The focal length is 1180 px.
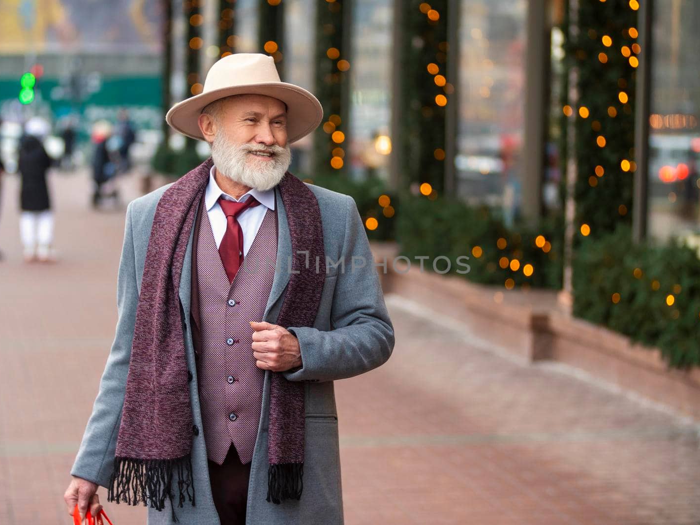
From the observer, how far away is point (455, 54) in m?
14.1

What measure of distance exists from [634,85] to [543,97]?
10.3 feet

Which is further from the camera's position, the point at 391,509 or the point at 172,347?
the point at 391,509

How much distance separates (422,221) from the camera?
12848 millimetres

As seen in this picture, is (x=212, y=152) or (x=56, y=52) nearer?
(x=212, y=152)

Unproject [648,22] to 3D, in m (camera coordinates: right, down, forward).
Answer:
(2.49, -2.01, 9.90)

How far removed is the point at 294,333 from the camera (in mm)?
3139

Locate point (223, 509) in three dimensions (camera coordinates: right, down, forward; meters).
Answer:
(-0.34, 0.67, 3.22)

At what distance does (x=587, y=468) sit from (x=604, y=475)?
6.2 inches

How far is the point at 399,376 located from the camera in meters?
9.44

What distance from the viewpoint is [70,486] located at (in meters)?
3.28

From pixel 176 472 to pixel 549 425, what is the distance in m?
5.02

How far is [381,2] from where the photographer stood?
16795 millimetres

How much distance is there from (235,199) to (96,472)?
85 cm

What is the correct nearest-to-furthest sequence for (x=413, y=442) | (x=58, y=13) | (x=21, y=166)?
(x=413, y=442), (x=21, y=166), (x=58, y=13)

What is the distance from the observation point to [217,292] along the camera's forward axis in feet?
10.6

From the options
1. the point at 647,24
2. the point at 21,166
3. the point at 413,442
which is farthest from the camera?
the point at 21,166

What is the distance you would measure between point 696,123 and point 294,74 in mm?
12551

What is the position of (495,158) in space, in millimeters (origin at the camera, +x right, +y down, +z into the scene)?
(1687, -1212, 13766)

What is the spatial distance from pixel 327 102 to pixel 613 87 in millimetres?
7690

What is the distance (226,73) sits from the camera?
10.7 feet

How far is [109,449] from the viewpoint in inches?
130

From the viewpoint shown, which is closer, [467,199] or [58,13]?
[467,199]
